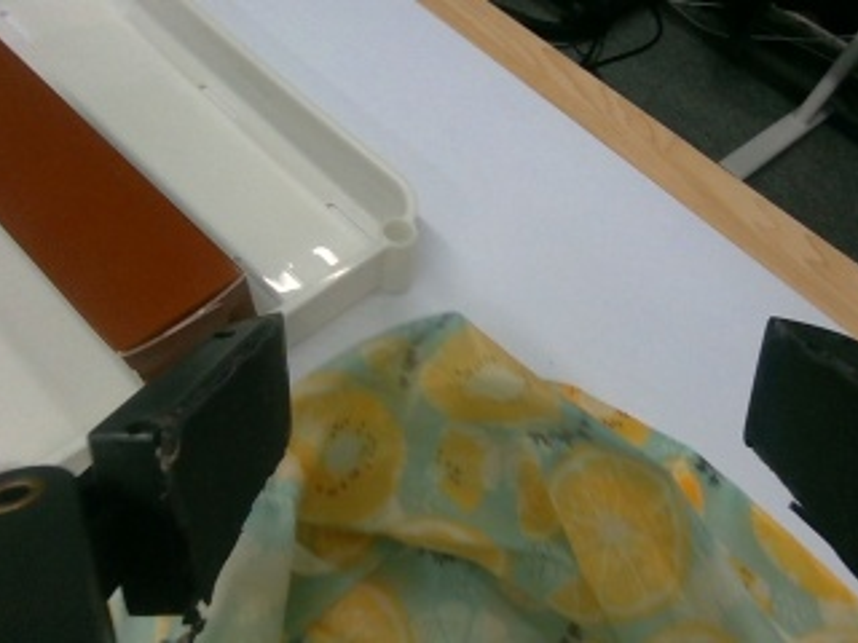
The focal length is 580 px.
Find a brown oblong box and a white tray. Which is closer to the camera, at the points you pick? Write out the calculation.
Brown oblong box: pixel (132, 261), depth ~ 20.0 cm
White tray: pixel (9, 379), depth ~ 22.9 cm
Compare the depths: 20.0 < 22.9
Closer: brown oblong box
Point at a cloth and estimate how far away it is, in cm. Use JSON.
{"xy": [483, 513], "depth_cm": 19.9}
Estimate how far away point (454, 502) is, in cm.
20.1
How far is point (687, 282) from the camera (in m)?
0.311
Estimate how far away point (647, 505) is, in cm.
17.4
